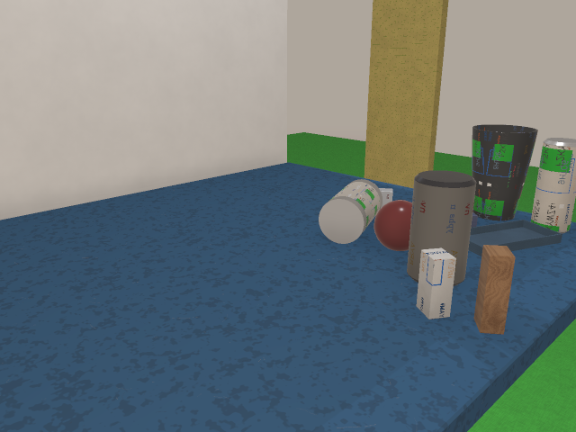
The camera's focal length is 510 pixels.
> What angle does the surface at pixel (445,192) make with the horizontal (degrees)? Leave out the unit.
90
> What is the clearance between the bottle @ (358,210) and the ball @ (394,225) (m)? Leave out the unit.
0.013
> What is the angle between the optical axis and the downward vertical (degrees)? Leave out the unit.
72
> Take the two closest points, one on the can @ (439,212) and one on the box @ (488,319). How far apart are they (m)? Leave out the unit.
0.068
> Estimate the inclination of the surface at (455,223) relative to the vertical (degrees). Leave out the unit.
0
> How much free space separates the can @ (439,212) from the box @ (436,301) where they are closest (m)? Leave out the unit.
0.039
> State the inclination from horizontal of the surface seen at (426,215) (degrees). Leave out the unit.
90
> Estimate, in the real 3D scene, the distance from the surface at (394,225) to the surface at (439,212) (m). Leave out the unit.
0.104
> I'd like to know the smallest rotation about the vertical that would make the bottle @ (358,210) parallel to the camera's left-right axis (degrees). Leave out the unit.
68
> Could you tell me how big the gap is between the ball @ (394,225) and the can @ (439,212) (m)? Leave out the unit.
0.025
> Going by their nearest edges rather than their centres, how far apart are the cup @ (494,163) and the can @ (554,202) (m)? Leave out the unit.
0.018
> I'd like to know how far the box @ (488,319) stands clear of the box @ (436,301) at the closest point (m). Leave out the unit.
0.023
